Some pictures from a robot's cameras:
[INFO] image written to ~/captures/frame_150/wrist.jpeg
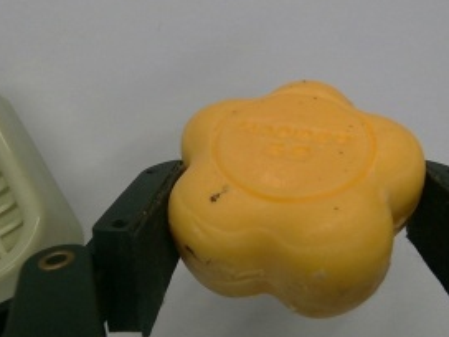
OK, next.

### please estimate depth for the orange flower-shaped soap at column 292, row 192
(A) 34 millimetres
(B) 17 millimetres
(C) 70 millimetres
(C)

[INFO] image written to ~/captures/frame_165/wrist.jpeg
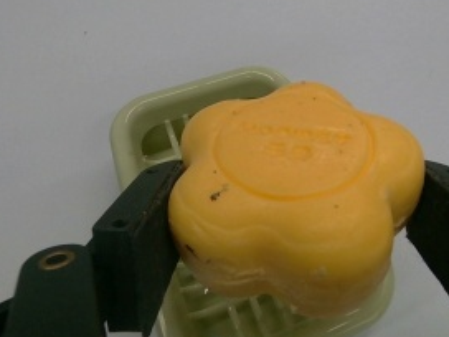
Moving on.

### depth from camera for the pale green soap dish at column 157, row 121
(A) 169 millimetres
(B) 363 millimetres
(A)

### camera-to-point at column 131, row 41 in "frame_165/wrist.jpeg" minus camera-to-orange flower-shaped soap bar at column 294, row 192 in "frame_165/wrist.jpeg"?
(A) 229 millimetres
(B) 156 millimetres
(B)

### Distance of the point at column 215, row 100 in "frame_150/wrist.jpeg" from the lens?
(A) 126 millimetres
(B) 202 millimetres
(B)

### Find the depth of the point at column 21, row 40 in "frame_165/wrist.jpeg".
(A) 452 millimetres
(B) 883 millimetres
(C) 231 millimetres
(C)

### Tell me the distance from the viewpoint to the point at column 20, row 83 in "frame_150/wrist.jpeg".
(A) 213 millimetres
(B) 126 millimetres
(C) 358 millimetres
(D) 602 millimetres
(A)

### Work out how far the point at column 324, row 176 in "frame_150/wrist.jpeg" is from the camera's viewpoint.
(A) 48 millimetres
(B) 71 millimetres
(B)

